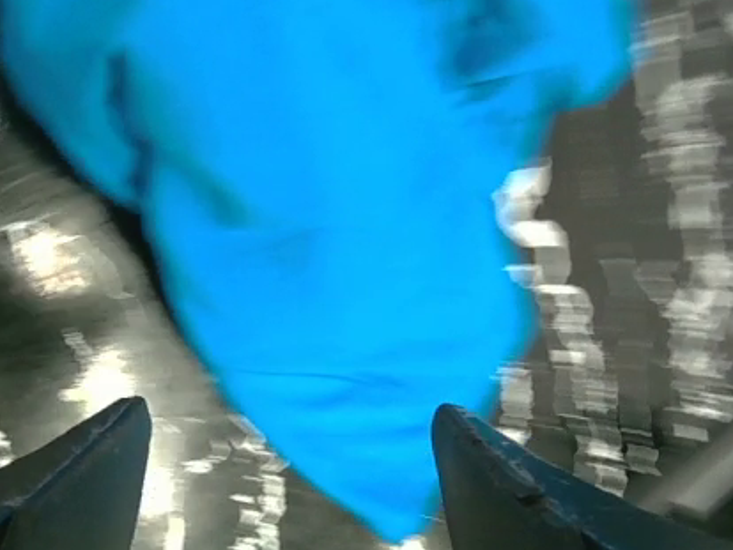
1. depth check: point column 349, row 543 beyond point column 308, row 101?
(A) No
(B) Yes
(B)
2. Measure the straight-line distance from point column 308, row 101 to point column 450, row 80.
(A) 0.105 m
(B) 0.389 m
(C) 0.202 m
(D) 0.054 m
(D)
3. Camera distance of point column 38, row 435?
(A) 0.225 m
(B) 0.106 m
(A)
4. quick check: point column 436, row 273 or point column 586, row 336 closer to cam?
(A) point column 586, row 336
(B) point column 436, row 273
(B)
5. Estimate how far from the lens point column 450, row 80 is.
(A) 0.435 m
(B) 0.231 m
(B)
